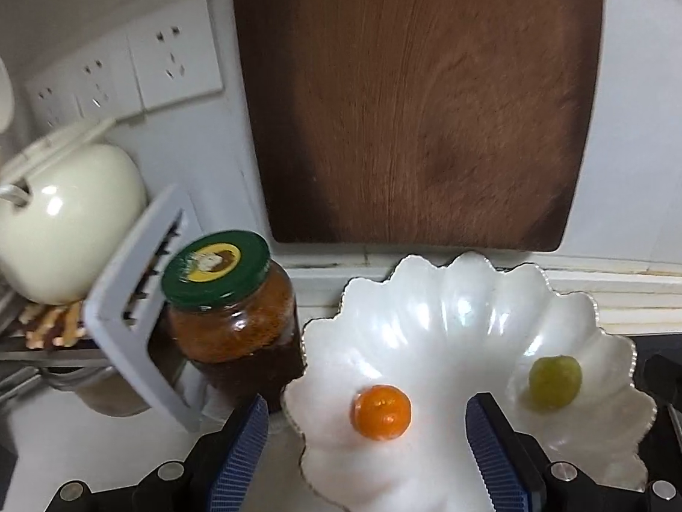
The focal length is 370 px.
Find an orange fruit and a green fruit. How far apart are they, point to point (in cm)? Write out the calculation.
Orange fruit: pixel (382, 409), depth ≈ 26.9 cm
Green fruit: pixel (556, 376), depth ≈ 26.7 cm
Difference across the image ≈ 14.3 cm
Depth difference = 26.9 − 26.7 = 0.2 cm
Straight-line distance = √(difference across the image² + depth difference²) = √(14.3² + 0.2²) = 14.3 cm
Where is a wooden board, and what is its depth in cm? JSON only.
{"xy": [419, 39], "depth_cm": 20.4}
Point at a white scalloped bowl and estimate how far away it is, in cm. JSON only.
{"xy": [449, 332], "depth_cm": 35.4}
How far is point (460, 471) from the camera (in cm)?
26.1
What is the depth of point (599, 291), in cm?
36.7
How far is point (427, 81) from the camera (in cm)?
22.5
